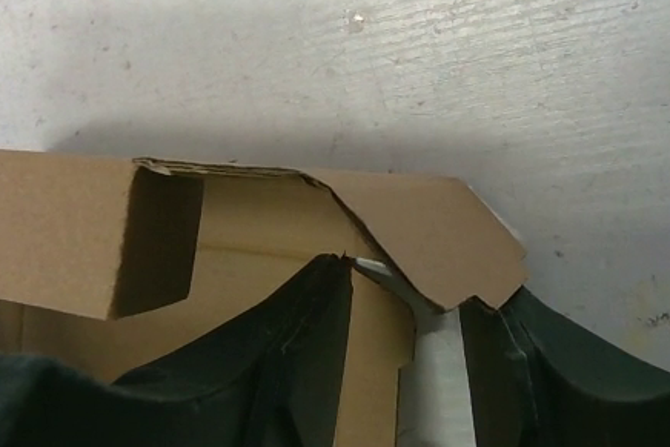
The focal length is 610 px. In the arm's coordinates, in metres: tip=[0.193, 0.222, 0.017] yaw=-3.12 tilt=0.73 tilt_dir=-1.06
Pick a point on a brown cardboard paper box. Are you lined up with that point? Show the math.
Brown cardboard paper box: pixel (100, 263)
Going straight down, the gripper lands at: (416, 227)
Gap right in the picture ≈ -0.019 m
Gap up in the picture ≈ 0.017 m (measured parallel to the ground, though from here the point appears below the landing spot)
Picture right, in the arm's axes = (cos(yaw), sin(yaw)) = (cos(-3.12), sin(-3.12)) = (-1.000, -0.022)
Picture up, in the arm's axes = (-sin(yaw), cos(yaw)) = (0.022, -1.000)
Move = gap right · picture right + gap up · picture up = -0.019 · (-1.000, -0.022) + 0.017 · (0.022, -1.000) = (0.019, -0.017) m
New position = tip + move = (0.193, 0.222) + (0.019, -0.017) = (0.212, 0.205) m
Length of the move = √(0.019² + (-0.017)²) = 0.025 m
Lined up (within 0.02 m)? 0.025 ≥ 0.02, so no
